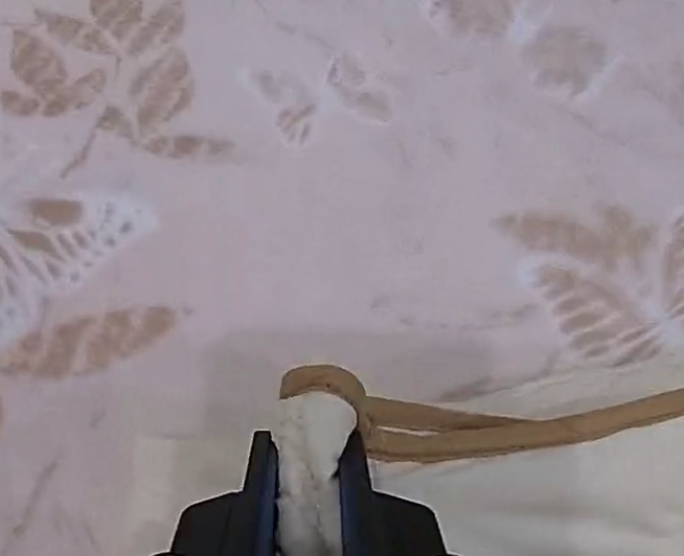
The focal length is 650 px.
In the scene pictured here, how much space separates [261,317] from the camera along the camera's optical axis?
0.199m

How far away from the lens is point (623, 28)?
1.198ft

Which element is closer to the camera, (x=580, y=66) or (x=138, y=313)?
(x=138, y=313)

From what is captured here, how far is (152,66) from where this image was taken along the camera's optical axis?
250 millimetres

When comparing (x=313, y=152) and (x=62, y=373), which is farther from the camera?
(x=313, y=152)

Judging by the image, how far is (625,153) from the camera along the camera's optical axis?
291 millimetres

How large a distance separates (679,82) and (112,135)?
0.328m

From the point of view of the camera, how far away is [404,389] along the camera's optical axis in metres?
0.197

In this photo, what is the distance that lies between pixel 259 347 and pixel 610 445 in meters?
0.109

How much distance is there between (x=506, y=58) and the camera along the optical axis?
1.015 feet

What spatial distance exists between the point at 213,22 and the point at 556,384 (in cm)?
21.2

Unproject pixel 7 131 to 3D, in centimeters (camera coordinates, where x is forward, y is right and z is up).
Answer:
(21.7, -12.7, 5.6)

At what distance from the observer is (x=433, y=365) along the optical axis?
203 mm

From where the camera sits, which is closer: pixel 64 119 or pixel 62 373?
pixel 62 373

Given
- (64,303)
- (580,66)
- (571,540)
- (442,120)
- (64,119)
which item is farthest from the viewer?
(580,66)

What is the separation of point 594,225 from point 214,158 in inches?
6.19

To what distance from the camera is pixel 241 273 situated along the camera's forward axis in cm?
20.6

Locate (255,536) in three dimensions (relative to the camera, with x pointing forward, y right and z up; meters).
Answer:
(0.084, -0.012, -0.036)

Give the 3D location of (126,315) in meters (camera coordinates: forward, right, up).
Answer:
(0.187, -0.065, -0.011)

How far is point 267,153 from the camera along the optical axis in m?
0.238

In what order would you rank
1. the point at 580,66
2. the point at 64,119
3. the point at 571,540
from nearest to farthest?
the point at 571,540, the point at 64,119, the point at 580,66

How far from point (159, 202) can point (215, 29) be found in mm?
103

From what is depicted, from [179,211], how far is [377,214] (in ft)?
0.233
